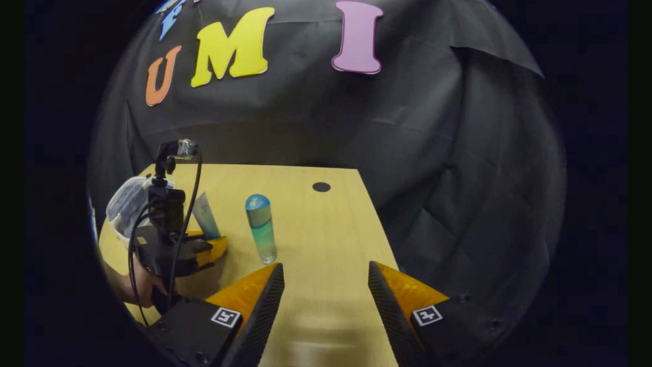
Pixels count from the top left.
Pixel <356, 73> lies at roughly 25.3 inches from the camera.
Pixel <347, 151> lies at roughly 31.5 inches from the camera.
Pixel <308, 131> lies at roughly 29.6 inches from the camera.
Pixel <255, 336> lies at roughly 2.7 inches from the camera.
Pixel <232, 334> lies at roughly 2.2 inches from the camera.
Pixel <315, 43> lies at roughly 22.6 inches from the camera.
